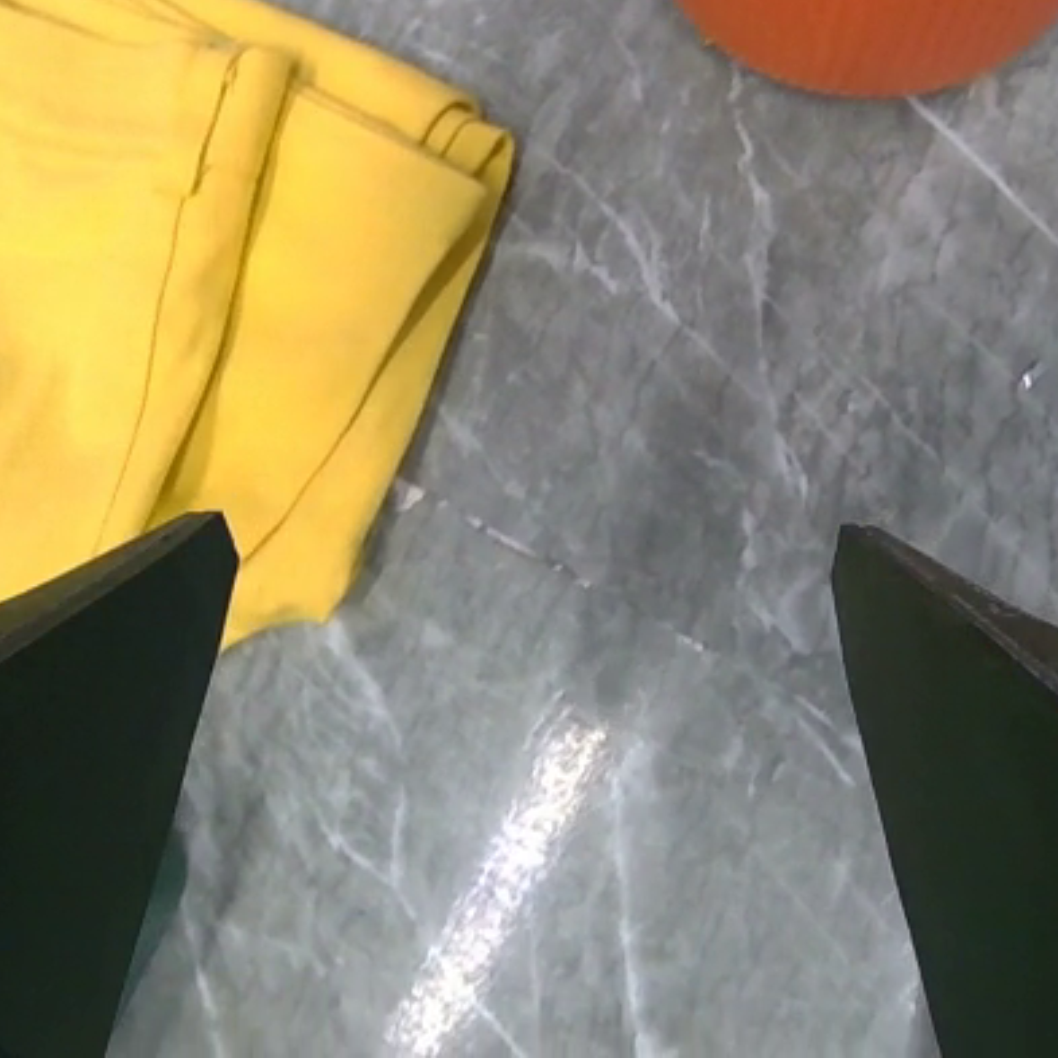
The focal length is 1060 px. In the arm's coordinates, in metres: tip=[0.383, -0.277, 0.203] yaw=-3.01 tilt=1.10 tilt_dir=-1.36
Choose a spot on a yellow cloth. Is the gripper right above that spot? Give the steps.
Yellow cloth: at (100, 249)
Where the gripper would land: (656, 603)
Error right in the picture: about -0.178 m
Error up in the picture: about 0.111 m
Picture right, in the arm's axes = (cos(yaw), sin(yaw)) = (cos(-3.01), sin(-3.01)) = (-0.991, -0.131)
Picture up, in the arm's axes = (-sin(yaw), cos(yaw)) = (0.131, -0.991)
Move = error right * picture right + error up * picture up = -0.178 * (-0.991, -0.131) + 0.111 * (0.131, -0.991) = (0.191, -0.087) m
New position = tip + move = (0.383, -0.277) + (0.191, -0.087) = (0.574, -0.364) m
Distance to move = sqrt(0.191^2 + (-0.087)^2) = 0.210 m
Lined up (within 0.02 m)? 0.210 >= 0.02, so no
